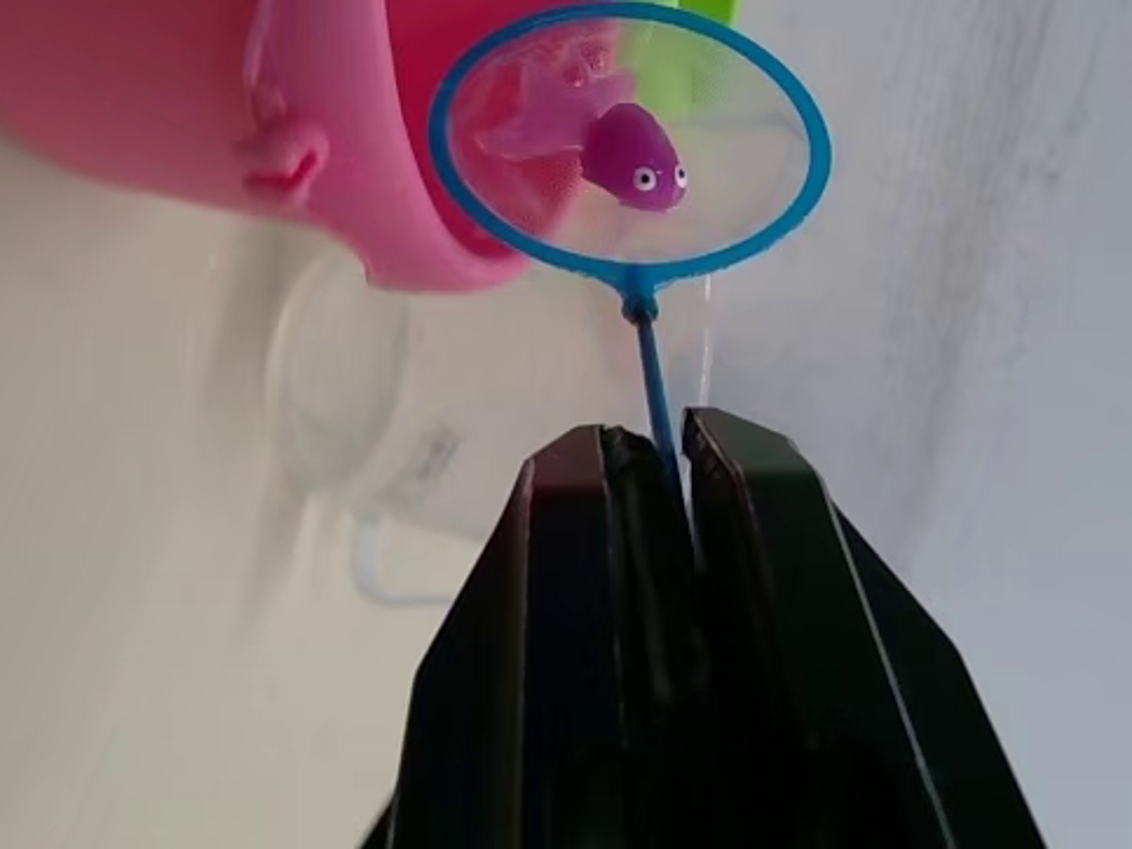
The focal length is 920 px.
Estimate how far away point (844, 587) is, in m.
0.07
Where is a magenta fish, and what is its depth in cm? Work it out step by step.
Pixel: (631, 155)
Opposite edges: (524, 99), (678, 159)
Apparent span = √((678 - 524)² + (159 - 99)²) = 165 px
True span ≈ 2.9 cm
Depth = focal length · true span / apparent span = 920 · 2.9 / 165 = 16.2 cm
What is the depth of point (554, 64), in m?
0.16
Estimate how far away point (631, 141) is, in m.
0.16
